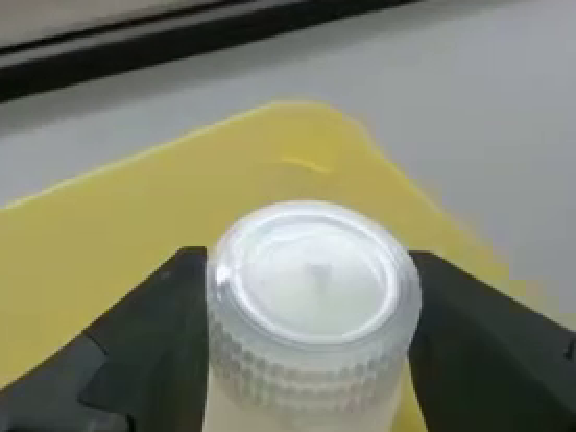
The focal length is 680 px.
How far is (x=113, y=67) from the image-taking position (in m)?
0.28

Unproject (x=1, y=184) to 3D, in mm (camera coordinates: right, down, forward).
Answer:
(-103, -11, 236)

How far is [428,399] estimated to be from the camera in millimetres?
97

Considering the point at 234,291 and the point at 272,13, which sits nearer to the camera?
the point at 234,291

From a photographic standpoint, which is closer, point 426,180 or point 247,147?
point 247,147

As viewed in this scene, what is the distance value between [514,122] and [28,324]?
21.7 centimetres

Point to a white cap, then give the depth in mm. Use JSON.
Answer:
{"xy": [309, 286], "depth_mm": 96}

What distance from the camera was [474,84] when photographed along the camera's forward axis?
0.31 meters

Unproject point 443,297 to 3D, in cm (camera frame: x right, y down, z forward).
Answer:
(2.0, 1.0, 9.0)

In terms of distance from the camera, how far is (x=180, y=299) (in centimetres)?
8.6

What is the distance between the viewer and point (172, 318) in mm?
81

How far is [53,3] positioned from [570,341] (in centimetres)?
181.5

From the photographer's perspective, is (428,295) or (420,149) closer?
(428,295)

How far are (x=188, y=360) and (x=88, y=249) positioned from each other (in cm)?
9.1

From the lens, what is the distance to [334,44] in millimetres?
313

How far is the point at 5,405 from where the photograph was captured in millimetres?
60

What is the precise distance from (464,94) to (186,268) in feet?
0.76

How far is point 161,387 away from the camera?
0.07m
